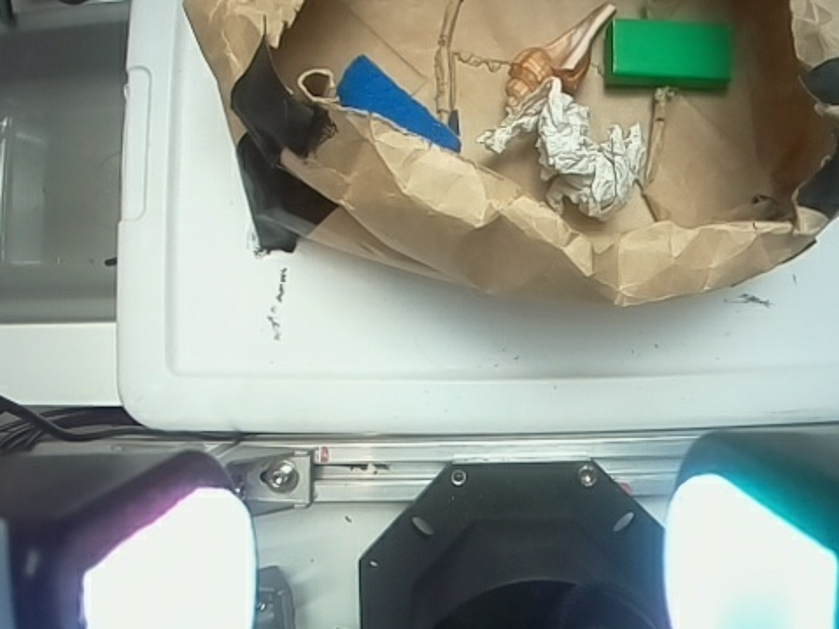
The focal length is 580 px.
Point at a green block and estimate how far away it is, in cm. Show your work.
Pixel: (650, 53)
Opposite edges: (606, 52), (732, 56)
Size in pixels = sqrt((732 - 606)^2 + (56 - 52)^2) = 126 px
Physical size: about 6.5 cm
Distance = focal length * physical size / size in pixels = 580 * 6.5 / 126 = 29.9 cm
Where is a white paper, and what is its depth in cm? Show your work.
Pixel: (596, 176)
Opposite edges: (525, 102), (627, 194)
Size in pixels = sqrt((627 - 525)^2 + (194 - 102)^2) = 137 px
Physical size: about 6.5 cm
Distance = focal length * physical size / size in pixels = 580 * 6.5 / 137 = 27.5 cm
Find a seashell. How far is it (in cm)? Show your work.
Pixel: (564, 58)
Opposite edges: (553, 43), (577, 85)
Size in pixels = sqrt((577 - 553)^2 + (85 - 43)^2) = 48 px
Physical size: about 2.5 cm
Distance = focal length * physical size / size in pixels = 580 * 2.5 / 48 = 30.2 cm
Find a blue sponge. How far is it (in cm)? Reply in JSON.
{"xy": [366, 90], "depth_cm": 27.7}
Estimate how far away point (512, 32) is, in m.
0.30
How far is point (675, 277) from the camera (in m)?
0.20
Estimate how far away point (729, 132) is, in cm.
28.7
